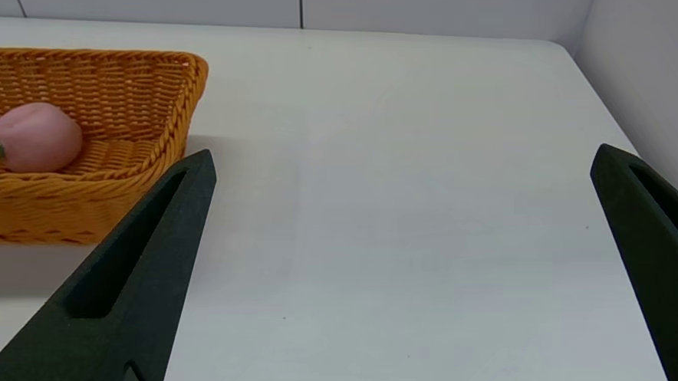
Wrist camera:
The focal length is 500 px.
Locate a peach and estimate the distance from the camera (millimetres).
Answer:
(37, 138), 391 millimetres
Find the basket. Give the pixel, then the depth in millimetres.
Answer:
(18, 215), 321 millimetres
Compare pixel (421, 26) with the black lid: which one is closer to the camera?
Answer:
no black lid in this image
